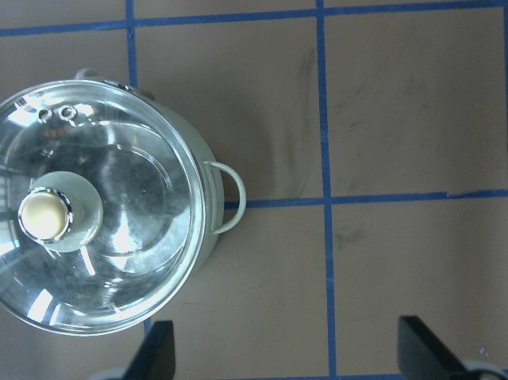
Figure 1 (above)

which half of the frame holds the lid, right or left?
left
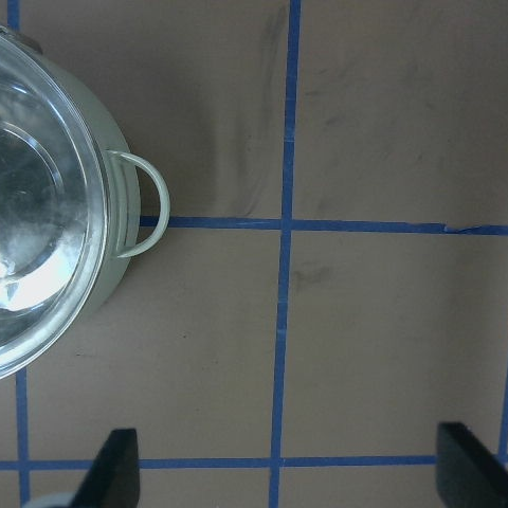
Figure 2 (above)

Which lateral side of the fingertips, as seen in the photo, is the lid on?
left
